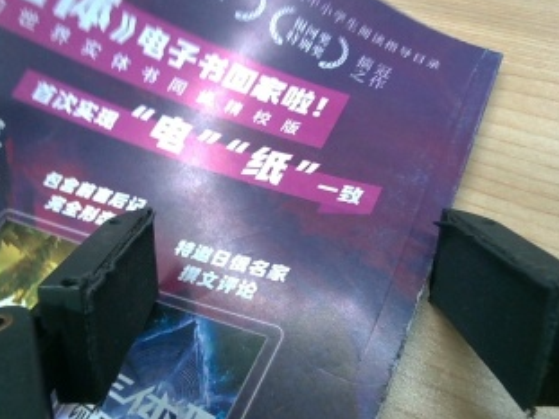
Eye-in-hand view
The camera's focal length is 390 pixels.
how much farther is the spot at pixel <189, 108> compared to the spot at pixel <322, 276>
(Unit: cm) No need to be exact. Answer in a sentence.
With the spot at pixel <322, 276> set to zero depth, the spot at pixel <189, 108> sits at 4 centimeters.
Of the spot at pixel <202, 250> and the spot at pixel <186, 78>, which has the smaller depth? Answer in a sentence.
In this photo, of the spot at pixel <202, 250> and the spot at pixel <186, 78>, the one closer to the camera is the spot at pixel <202, 250>.
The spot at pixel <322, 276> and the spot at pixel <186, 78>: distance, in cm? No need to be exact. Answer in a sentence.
distance from the spot at pixel <322, 276> to the spot at pixel <186, 78> is roughly 8 centimeters
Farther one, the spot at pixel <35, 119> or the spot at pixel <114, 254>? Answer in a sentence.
Of the two, the spot at pixel <35, 119> and the spot at pixel <114, 254>, the farther is the spot at pixel <35, 119>.
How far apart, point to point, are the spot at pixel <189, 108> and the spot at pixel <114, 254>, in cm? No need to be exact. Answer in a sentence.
The distance separating the spot at pixel <189, 108> and the spot at pixel <114, 254> is roughly 7 centimeters.
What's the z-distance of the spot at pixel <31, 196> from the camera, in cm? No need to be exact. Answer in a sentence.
The z-distance from the camera to the spot at pixel <31, 196> is 10 centimeters.
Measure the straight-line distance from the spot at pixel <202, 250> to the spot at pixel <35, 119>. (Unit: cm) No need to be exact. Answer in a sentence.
The real-world distance between the spot at pixel <202, 250> and the spot at pixel <35, 119> is approximately 7 centimeters.
